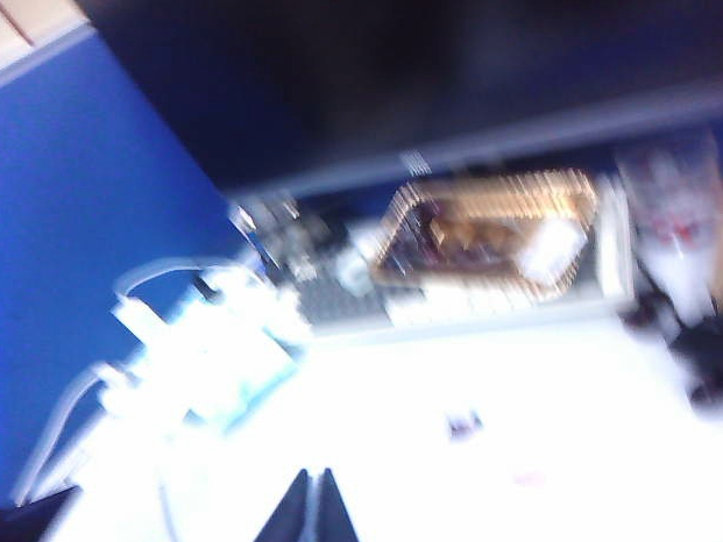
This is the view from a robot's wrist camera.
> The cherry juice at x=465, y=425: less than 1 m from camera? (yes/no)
Yes.
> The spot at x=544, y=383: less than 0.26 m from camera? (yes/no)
No.
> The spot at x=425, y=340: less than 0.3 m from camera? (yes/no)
No.
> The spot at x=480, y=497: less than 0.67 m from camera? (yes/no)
Yes.
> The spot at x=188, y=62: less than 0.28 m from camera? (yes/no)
No.
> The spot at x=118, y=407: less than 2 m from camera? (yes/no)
Yes.
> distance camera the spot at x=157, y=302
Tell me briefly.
Its depth is about 0.90 m.
